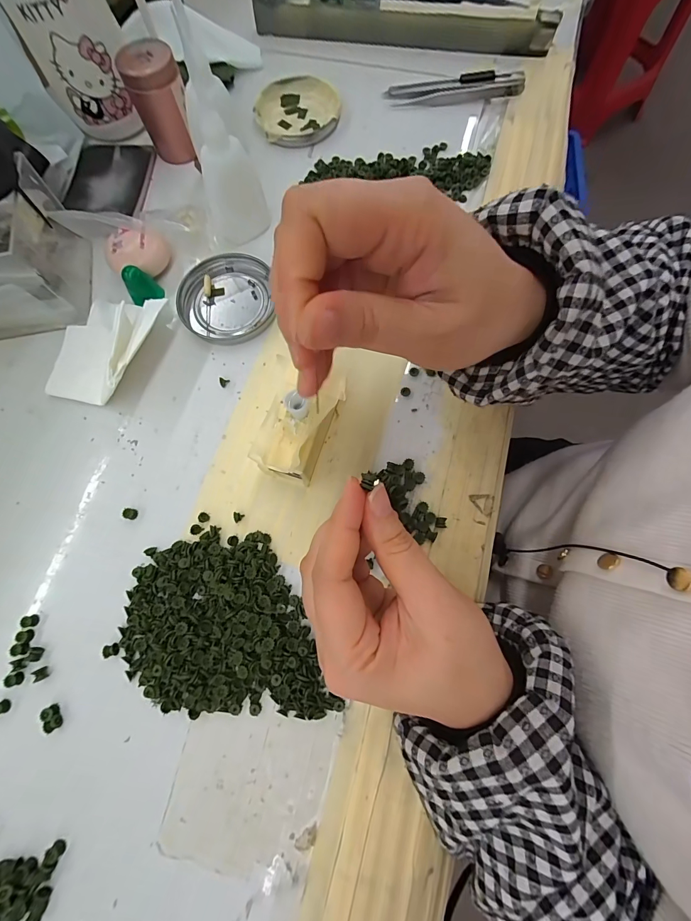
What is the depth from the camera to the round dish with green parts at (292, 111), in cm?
33.9
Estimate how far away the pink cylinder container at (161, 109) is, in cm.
30.4
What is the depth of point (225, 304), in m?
0.281
